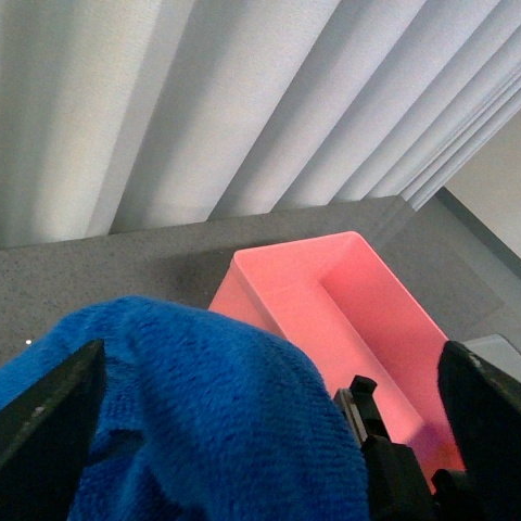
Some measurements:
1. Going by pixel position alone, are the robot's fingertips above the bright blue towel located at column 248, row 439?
Yes.
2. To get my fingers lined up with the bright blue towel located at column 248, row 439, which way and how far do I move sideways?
About 0.2 inches to the left.
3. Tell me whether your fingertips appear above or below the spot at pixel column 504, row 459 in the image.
The fingertips appear above the spot at pixel column 504, row 459 in the image.
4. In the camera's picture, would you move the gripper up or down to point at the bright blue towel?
Go down to aim at the bright blue towel.
